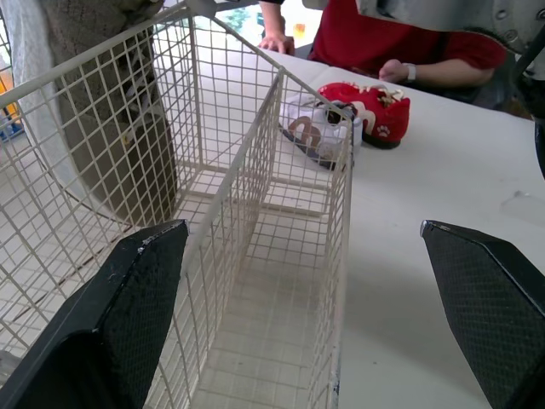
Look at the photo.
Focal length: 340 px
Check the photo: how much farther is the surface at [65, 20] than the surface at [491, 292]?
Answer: ~3.7 inches.
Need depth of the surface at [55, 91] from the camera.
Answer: ~6.6 inches.
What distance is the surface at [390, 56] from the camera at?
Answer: ~33.5 inches.
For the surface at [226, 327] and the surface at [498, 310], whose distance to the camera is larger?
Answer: The surface at [226, 327].
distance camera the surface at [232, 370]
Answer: ~8.8 inches.
